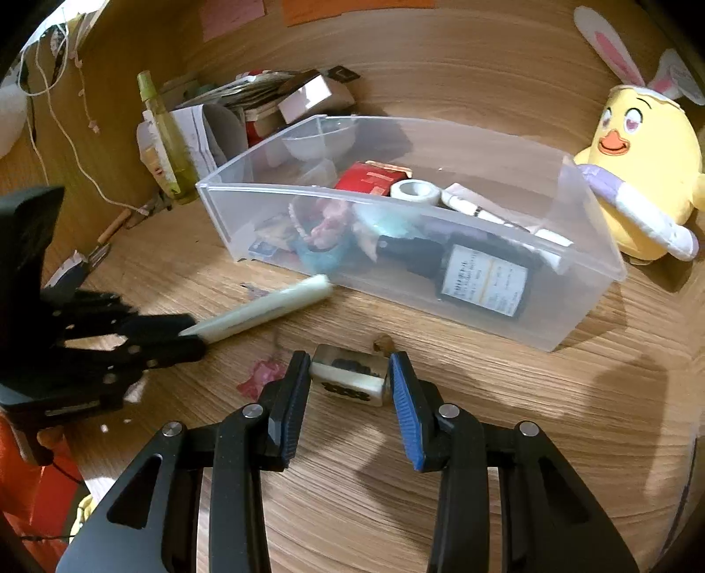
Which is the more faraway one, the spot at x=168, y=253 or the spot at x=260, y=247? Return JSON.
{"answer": "spot at x=168, y=253"}
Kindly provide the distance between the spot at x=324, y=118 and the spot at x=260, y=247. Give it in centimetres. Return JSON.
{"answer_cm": 16.1}
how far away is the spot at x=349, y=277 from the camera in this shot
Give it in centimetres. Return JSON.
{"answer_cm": 17.4}
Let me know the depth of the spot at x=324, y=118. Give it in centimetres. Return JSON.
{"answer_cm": 24.4}
